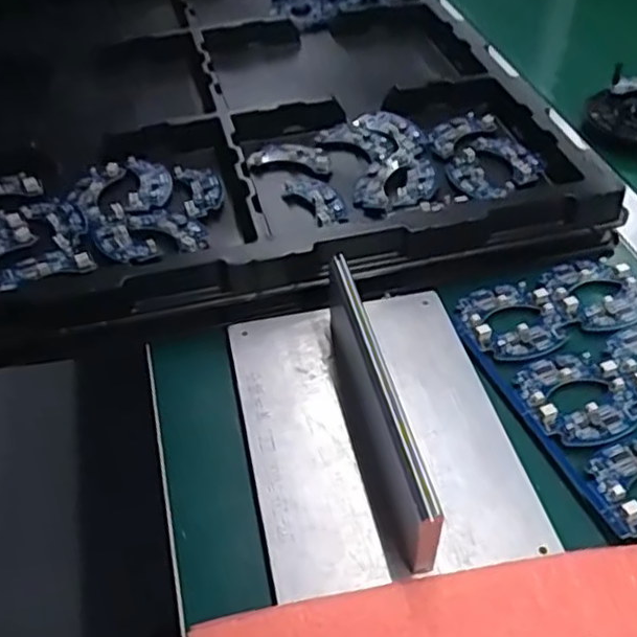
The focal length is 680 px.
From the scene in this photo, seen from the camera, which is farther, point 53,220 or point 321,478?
point 53,220

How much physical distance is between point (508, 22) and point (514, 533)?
1.36 metres

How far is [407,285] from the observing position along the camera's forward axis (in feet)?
1.53

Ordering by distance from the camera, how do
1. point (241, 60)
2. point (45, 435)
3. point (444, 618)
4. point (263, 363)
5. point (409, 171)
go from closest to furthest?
point (444, 618) → point (263, 363) → point (45, 435) → point (409, 171) → point (241, 60)

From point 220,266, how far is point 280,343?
0.203 ft

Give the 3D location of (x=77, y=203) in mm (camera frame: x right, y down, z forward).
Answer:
(-174, -83, 503)

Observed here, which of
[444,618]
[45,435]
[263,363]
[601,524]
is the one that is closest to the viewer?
[444,618]

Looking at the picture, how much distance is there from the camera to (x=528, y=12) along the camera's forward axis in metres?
1.44

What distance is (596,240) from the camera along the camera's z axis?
19.23 inches

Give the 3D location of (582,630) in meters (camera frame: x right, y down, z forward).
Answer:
(0.116, 0.137, 0.290)

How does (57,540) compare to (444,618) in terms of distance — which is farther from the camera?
(57,540)

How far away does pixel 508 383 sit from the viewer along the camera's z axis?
0.41 metres

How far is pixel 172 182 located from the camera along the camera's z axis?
0.52 metres

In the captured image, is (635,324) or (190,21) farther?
(190,21)

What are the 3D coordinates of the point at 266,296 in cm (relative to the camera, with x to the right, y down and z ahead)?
(-3.4, -1.4, 44.3)

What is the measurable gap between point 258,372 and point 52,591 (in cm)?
26.9

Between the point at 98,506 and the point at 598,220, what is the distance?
16.27 inches

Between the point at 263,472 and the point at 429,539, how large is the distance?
0.10m

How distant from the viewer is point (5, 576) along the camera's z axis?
50.5 cm

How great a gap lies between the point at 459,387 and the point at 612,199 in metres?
0.19

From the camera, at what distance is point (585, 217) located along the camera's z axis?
1.559ft

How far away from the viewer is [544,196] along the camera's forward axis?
1.532ft

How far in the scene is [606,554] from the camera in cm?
31.6
